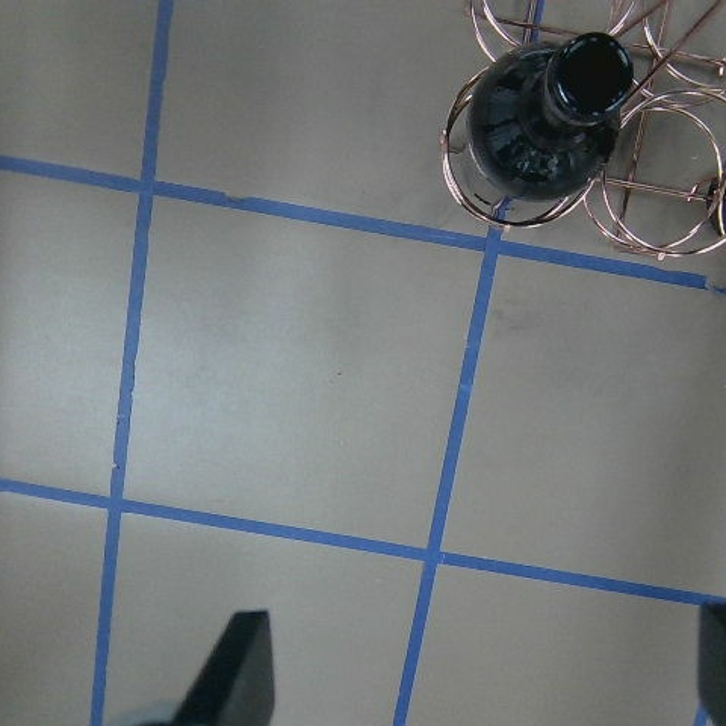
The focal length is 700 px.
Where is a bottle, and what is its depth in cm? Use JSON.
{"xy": [584, 83], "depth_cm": 23.0}
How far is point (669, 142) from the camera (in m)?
0.472
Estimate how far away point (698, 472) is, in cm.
51.8
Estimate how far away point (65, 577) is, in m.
0.541
